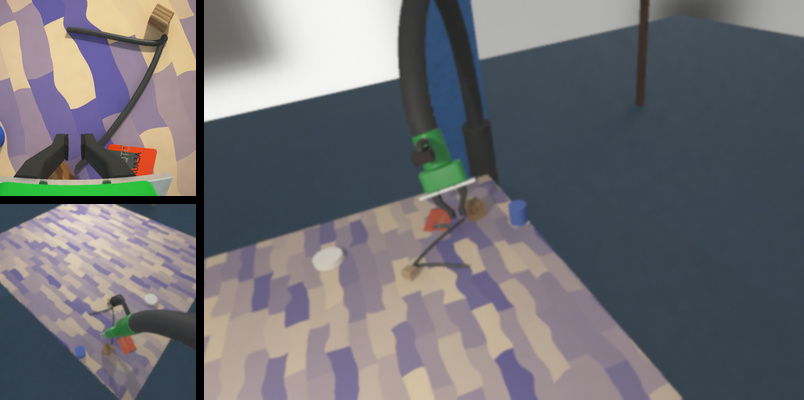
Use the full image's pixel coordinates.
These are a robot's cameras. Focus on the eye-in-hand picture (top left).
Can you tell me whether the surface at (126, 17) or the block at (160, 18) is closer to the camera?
block at (160, 18)
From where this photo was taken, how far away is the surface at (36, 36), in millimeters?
193
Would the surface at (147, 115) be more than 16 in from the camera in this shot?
No
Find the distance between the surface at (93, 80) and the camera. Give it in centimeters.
18.3
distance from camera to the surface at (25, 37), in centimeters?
19.5
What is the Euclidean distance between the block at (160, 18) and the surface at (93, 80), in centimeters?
10.1
